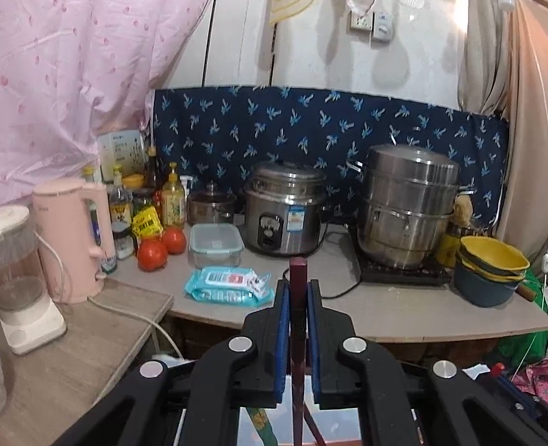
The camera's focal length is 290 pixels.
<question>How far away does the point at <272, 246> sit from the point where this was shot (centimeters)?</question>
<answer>About 84.1cm</answer>
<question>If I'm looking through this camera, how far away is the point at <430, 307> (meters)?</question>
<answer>About 0.655m</answer>
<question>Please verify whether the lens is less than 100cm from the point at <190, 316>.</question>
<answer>Yes</answer>
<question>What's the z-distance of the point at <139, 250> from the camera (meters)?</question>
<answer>About 0.724m</answer>
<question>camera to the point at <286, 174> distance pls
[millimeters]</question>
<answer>About 806mm</answer>
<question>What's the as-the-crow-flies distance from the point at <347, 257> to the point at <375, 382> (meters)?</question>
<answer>About 0.888m</answer>
